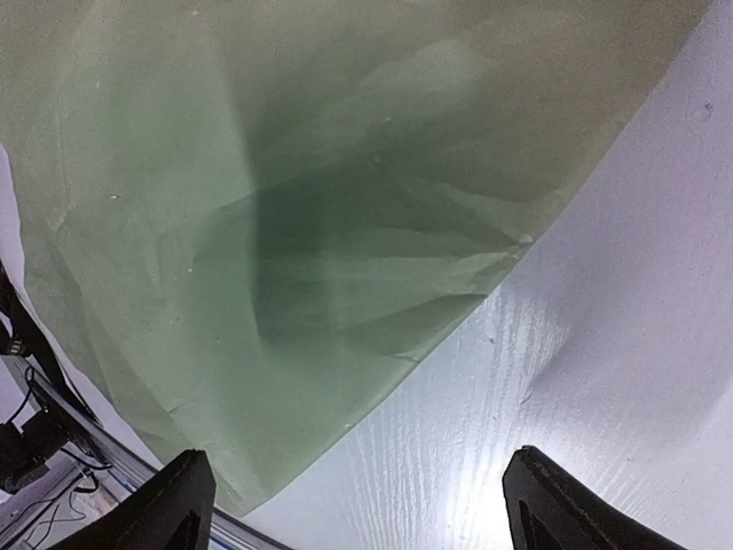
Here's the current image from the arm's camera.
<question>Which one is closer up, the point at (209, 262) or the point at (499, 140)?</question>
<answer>The point at (499, 140).</answer>
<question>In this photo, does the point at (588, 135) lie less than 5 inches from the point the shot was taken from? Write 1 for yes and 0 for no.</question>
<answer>1</answer>
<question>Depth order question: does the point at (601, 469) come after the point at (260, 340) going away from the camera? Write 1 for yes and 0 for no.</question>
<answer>0</answer>
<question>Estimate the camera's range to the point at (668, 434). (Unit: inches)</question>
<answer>~3.3 inches.</answer>
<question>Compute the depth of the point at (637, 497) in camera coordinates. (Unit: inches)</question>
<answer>~3.9 inches.</answer>
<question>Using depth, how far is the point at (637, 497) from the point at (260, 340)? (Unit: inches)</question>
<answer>~5.8 inches.</answer>
